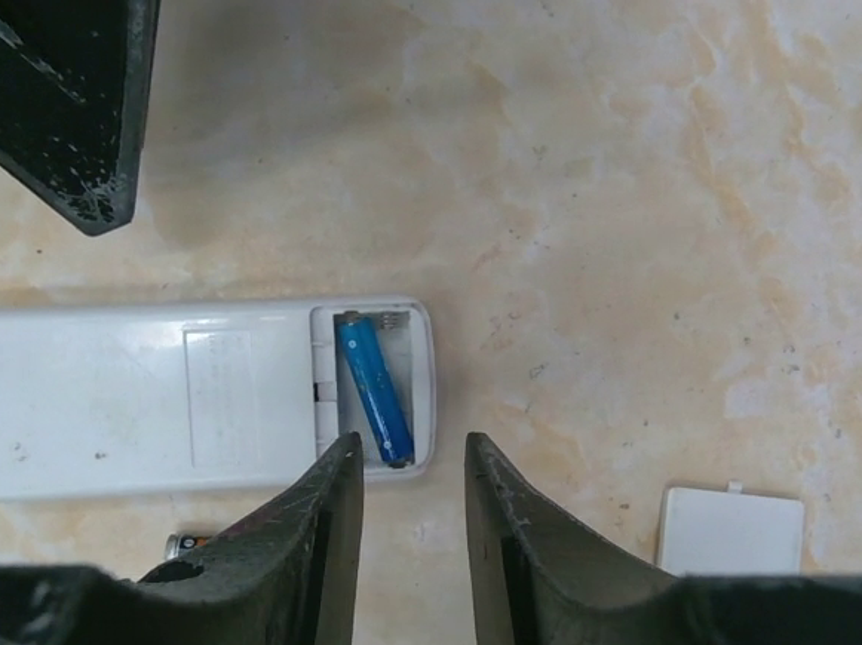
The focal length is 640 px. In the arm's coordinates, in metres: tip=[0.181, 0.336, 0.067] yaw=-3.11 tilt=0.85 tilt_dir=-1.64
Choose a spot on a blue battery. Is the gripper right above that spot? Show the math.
Blue battery: pixel (376, 389)
Where the gripper would land: (401, 428)
Offset right in the picture ≈ -0.007 m
Offset up in the picture ≈ 0.011 m
Picture right, in the arm's axes = (cos(yaw), sin(yaw)) = (cos(-3.11), sin(-3.11)) = (-1.000, -0.032)
Picture up, in the arm's axes = (-sin(yaw), cos(yaw)) = (0.032, -1.000)
Move = offset right * picture right + offset up * picture up = -0.007 * (-1.000, -0.032) + 0.011 * (0.032, -1.000) = (0.007, -0.011) m
New position = tip + move = (0.181, 0.336) + (0.007, -0.011) = (0.188, 0.325) m
Distance to move = sqrt(0.007^2 + (-0.011)^2) = 0.013 m
Lined up (within 0.02 m)? 0.013 < 0.02, so yes
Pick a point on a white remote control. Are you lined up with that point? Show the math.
White remote control: pixel (144, 396)
Where the gripper would land: (401, 428)
Offset right in the picture ≈ -0.071 m
Offset up in the picture ≈ 0.009 m
Picture right, in the arm's axes = (cos(yaw), sin(yaw)) = (cos(-3.11), sin(-3.11)) = (-1.000, -0.032)
Picture up, in the arm's axes = (-sin(yaw), cos(yaw)) = (0.032, -1.000)
Move = offset right * picture right + offset up * picture up = -0.071 * (-1.000, -0.032) + 0.009 * (0.032, -1.000) = (0.071, -0.007) m
New position = tip + move = (0.181, 0.336) + (0.071, -0.007) = (0.252, 0.329) m
Distance to move = sqrt(0.071^2 + (-0.007)^2) = 0.071 m
Lined up (within 0.02 m)? 0.071 >= 0.02, so no
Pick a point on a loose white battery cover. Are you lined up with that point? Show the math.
Loose white battery cover: pixel (730, 530)
Where the gripper would land: (401, 428)
Offset right in the picture ≈ 0.110 m
Offset up in the picture ≈ -0.036 m
Picture right, in the arm's axes = (cos(yaw), sin(yaw)) = (cos(-3.11), sin(-3.11)) = (-1.000, -0.032)
Picture up, in the arm's axes = (-sin(yaw), cos(yaw)) = (0.032, -1.000)
Move = offset right * picture right + offset up * picture up = 0.110 * (-1.000, -0.032) + (-0.036) * (0.032, -1.000) = (-0.111, 0.032) m
New position = tip + move = (0.181, 0.336) + (-0.111, 0.032) = (0.070, 0.368) m
Distance to move = sqrt((-0.111)^2 + 0.032^2) = 0.116 m
Lined up (within 0.02 m)? 0.116 >= 0.02, so no
